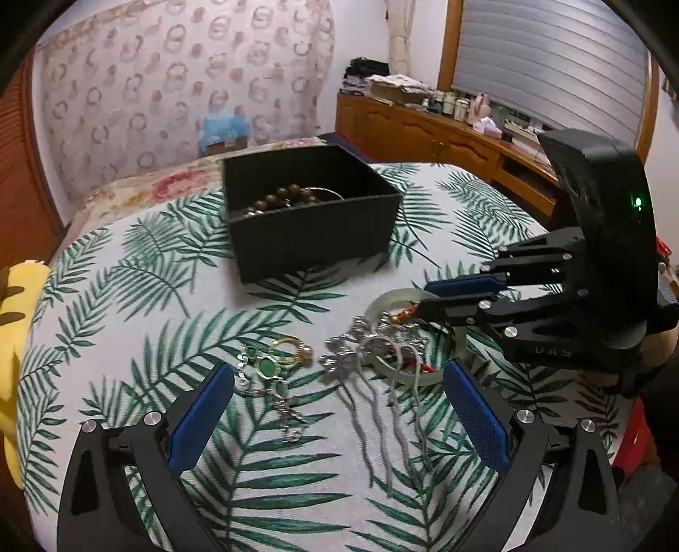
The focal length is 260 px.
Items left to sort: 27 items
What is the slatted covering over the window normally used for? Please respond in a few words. Blocking light and providing privacy.
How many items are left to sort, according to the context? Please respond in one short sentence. There are 27 items left to sort.
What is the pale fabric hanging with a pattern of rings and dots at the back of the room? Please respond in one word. Curtain
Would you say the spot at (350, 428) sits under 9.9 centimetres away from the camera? No
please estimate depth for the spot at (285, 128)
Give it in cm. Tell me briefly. That's 180.2 centimetres.
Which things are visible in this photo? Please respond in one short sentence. The photo shows a box, several pieces of jewelry, a leaf-patterned cloth, gripper jaws, a wooden cabinet, a curtain and a window blind.
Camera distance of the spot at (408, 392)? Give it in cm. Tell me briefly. 14.1 centimetres, roughly.
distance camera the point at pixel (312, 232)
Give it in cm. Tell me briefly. That's 17.6 centimetres.
